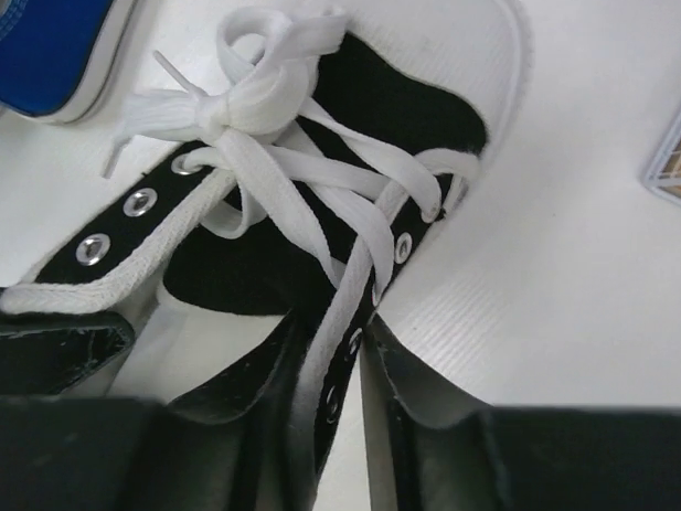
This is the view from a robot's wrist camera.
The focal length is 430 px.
### How far is the blue shoe @ (x=46, y=36) from where the picture was taken?
234 mm

### Find the distance between point (x=298, y=125) and the camera.
121 mm

### What's the z-distance of point (x=566, y=72) from the camera?
252 mm

### Report the depth value at point (x=679, y=118).
247 mm

